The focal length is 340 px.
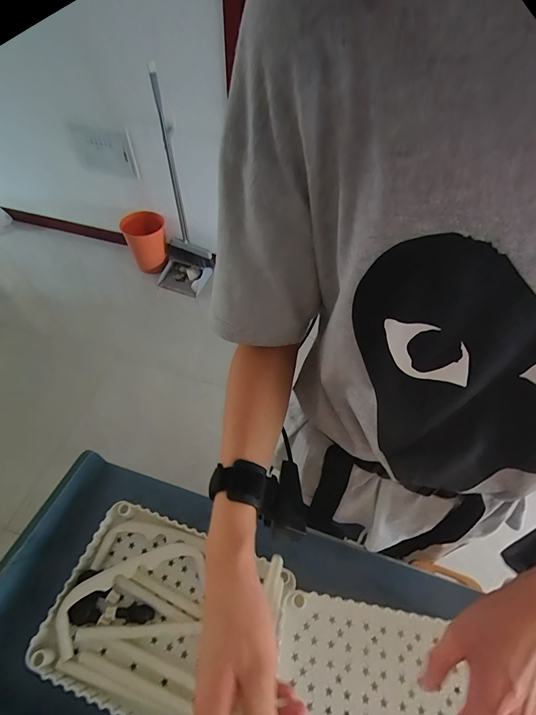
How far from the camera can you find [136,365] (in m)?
2.093

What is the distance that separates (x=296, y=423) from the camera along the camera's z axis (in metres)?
0.415

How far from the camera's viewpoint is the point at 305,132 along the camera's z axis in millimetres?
192

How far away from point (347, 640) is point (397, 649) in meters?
0.062

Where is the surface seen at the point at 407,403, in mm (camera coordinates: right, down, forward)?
(121, 40, 290)

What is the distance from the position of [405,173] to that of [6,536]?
5.853ft

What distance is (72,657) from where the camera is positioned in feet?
1.344

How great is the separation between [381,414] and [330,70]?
0.834 ft

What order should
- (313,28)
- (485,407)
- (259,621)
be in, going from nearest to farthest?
(313,28) → (259,621) → (485,407)

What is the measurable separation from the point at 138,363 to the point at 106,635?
70.87 inches

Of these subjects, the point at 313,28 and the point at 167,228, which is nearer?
the point at 313,28

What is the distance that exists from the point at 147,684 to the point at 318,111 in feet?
1.976

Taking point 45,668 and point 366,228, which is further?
point 45,668

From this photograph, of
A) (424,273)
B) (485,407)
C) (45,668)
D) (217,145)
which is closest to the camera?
(424,273)

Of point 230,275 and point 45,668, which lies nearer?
point 230,275

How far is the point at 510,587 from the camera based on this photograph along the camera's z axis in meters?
0.302

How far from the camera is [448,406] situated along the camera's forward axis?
265 millimetres

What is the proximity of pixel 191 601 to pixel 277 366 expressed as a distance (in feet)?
1.164

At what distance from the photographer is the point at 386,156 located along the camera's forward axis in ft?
0.602

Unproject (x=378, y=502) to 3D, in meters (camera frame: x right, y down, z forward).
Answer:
(0.124, 0.163, 0.375)

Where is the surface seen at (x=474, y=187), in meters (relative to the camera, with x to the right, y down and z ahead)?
(0.107, -0.087, 0.175)

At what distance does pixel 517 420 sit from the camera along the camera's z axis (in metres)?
0.265

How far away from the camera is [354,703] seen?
386 mm
